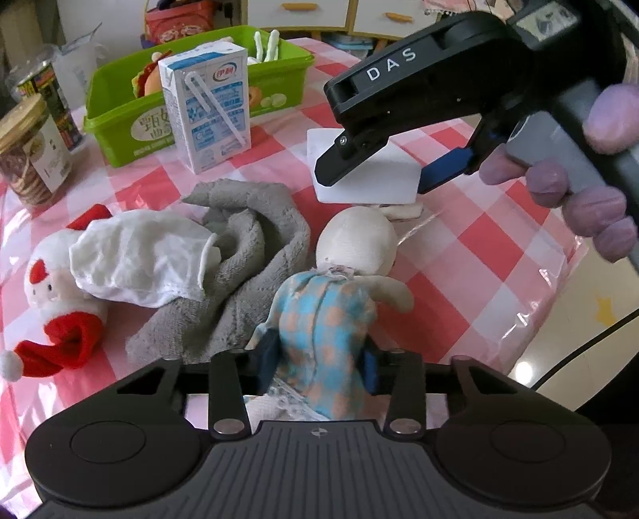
- Quick sanity check: point <285, 347> more than 6 centimeters out from the camera?
- Yes
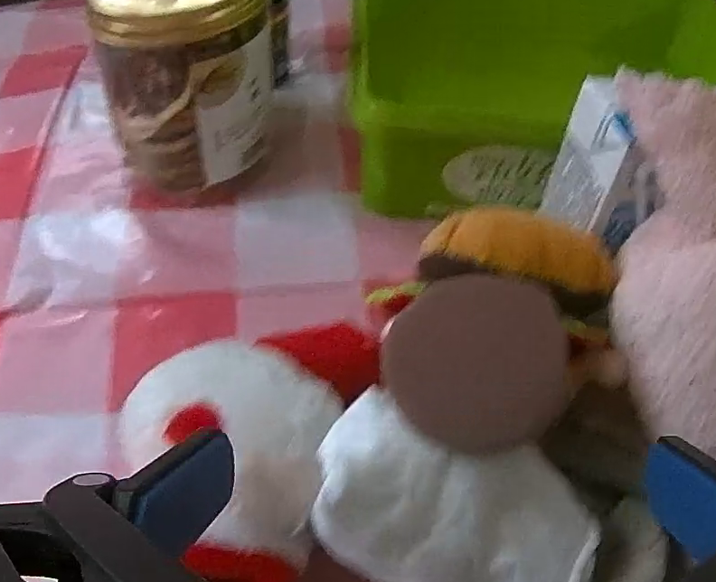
- Quick sanity check: point <554, 243> more than 16 centimeters out from the camera?
- Yes
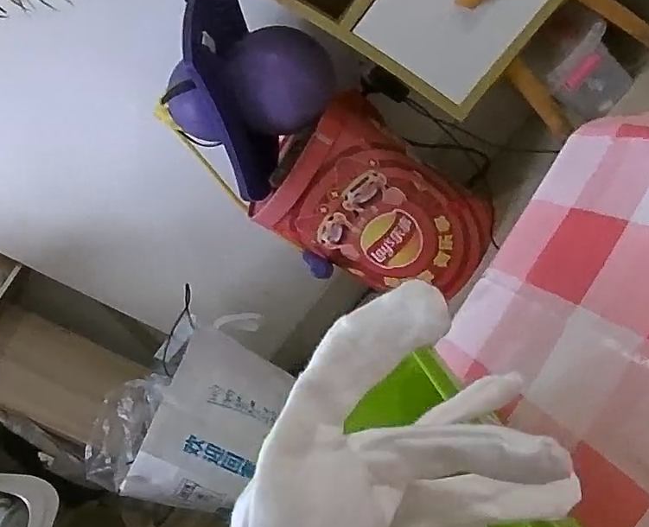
- Quick sanity check: point <239, 372> more than 60 centimeters out from the camera?
- Yes
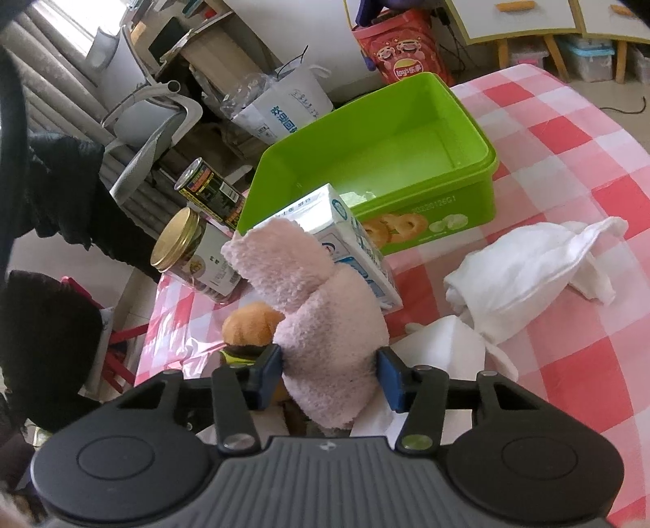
- Quick sanity check: point <339, 394> more than 9 centimeters out from the camera?
- Yes
